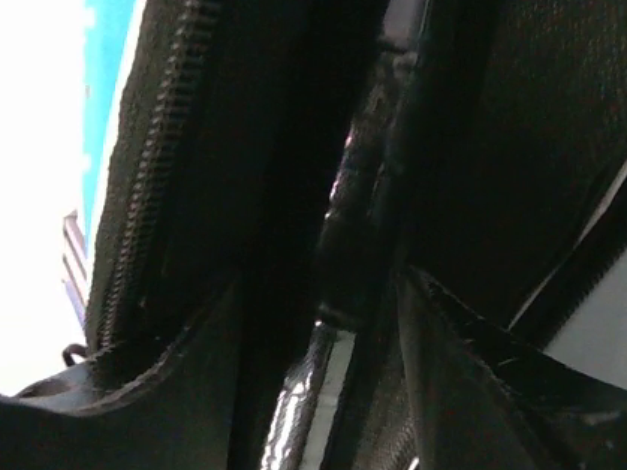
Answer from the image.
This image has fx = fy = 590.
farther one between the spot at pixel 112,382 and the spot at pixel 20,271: spot at pixel 20,271
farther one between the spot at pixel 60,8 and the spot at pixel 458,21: spot at pixel 60,8
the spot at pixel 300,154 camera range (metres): 0.135
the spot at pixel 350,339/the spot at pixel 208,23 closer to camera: spot at pixel 208,23
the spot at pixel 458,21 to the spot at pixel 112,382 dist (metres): 0.100
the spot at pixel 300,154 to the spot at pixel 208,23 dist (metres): 0.039
